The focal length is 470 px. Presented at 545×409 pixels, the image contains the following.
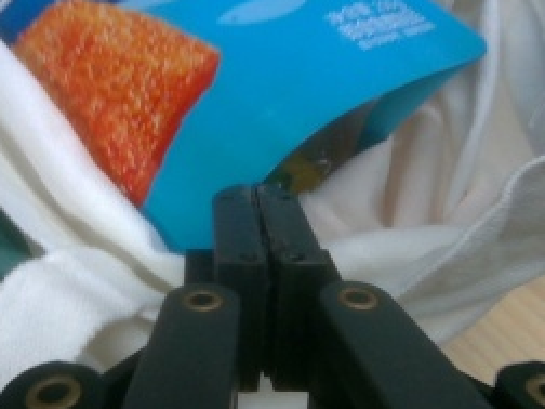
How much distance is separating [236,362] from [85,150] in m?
0.084

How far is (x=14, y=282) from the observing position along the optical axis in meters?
0.086

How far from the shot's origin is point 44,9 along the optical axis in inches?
6.04

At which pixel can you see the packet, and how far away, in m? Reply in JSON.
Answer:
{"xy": [290, 61], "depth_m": 0.132}

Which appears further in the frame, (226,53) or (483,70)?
(483,70)

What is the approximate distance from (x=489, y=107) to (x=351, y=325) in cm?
12.1

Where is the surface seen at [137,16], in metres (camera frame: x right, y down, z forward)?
(-0.043, -0.060, 0.144)

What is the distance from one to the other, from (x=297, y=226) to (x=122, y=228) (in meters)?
0.049

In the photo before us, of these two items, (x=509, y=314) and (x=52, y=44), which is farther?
(x=509, y=314)

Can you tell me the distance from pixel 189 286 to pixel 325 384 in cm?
2.5

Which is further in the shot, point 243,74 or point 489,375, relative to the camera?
point 489,375

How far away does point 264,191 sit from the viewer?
0.118 meters

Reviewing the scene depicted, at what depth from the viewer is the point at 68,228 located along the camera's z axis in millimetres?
114

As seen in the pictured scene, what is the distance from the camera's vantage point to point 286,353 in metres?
0.080

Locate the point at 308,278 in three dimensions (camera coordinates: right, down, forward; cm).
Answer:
(0.5, 1.2, 7.8)

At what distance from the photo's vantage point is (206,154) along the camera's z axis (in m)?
0.121

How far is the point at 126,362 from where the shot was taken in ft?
0.214

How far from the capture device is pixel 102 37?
0.142m
